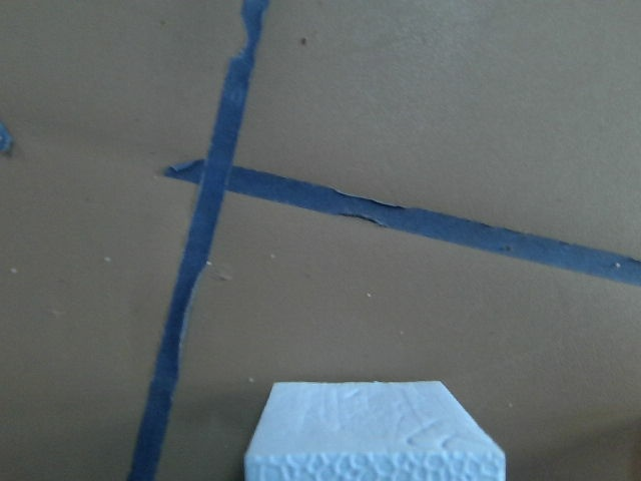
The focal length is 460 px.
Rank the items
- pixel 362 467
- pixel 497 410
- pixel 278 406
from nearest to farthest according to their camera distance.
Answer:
pixel 362 467, pixel 278 406, pixel 497 410

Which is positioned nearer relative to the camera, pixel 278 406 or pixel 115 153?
pixel 278 406

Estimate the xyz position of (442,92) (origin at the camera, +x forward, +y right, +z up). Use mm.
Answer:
(184, 48, 58)

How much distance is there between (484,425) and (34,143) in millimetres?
209

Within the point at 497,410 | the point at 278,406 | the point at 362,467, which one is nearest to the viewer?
the point at 362,467

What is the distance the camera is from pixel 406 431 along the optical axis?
0.132 meters

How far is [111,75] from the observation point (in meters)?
0.187

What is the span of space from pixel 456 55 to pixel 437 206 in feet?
0.201

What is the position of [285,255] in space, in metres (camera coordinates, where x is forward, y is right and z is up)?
(0.181, -0.014, -0.006)

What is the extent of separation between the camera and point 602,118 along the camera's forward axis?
18.2 centimetres

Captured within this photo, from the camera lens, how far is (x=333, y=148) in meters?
0.183

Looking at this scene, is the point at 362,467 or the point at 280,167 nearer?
the point at 362,467

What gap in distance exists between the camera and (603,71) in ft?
0.601

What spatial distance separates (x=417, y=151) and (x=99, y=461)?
172mm

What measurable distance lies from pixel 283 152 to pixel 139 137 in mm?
58

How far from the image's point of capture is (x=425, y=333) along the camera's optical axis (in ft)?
0.586

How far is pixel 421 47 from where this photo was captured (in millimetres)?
185

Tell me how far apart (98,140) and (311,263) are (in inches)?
3.88

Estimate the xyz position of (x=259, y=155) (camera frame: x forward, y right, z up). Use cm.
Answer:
(18.4, -2.5, 3.3)

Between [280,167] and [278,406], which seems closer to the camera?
[278,406]

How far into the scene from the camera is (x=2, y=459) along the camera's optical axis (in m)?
0.180

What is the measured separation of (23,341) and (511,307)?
7.52 inches

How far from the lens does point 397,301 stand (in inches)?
7.06
